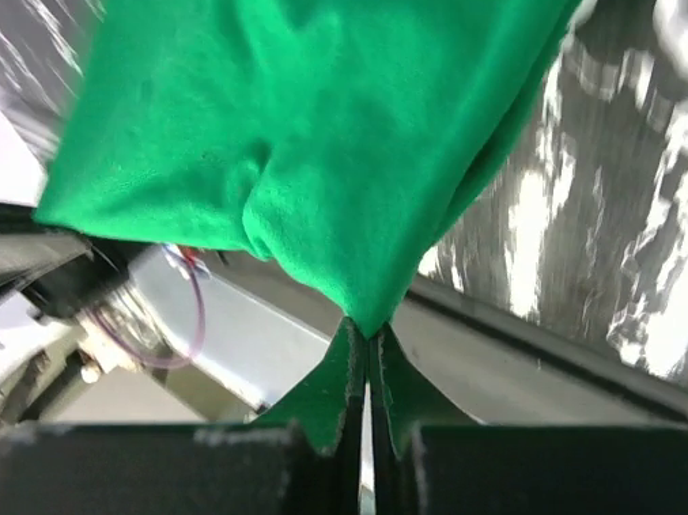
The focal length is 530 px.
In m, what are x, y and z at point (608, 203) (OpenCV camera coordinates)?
(0.113, -0.023, 0.222)

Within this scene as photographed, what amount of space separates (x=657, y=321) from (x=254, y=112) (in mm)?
209

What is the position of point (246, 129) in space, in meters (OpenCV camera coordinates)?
(-0.037, -0.049, 0.206)

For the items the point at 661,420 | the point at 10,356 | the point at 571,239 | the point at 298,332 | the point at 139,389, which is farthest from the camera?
the point at 139,389

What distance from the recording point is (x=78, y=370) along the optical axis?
150.6 centimetres

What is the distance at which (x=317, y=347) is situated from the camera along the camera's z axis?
0.564 meters

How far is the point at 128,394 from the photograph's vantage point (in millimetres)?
2885

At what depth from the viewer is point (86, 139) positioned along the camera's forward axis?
22.4 cm

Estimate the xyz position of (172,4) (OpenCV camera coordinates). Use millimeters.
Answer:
(-69, -101, 216)

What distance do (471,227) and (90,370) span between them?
4.769 feet

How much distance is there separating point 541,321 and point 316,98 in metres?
0.195

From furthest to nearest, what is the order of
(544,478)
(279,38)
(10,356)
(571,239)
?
(10,356)
(571,239)
(279,38)
(544,478)

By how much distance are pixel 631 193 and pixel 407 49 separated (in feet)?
0.375

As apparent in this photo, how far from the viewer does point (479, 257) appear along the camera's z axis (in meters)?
0.302

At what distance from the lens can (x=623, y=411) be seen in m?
0.309

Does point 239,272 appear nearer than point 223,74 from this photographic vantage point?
No

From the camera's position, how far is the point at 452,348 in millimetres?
386

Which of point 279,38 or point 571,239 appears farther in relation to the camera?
point 571,239

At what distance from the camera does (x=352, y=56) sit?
18.0 cm

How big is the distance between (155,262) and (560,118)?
0.644 m

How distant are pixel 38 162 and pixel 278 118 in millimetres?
715

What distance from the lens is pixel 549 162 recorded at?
0.228 metres

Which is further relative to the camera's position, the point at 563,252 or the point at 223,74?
the point at 563,252
